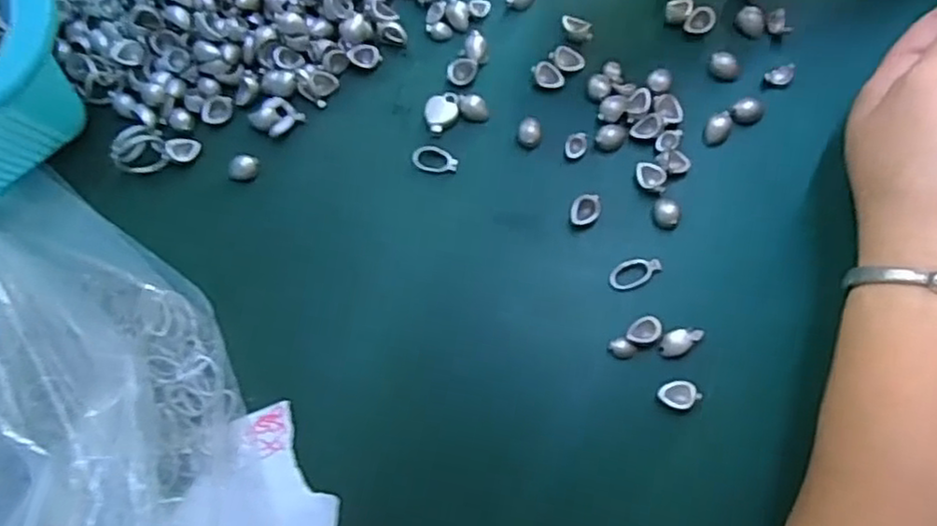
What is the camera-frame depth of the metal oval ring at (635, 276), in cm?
25.2
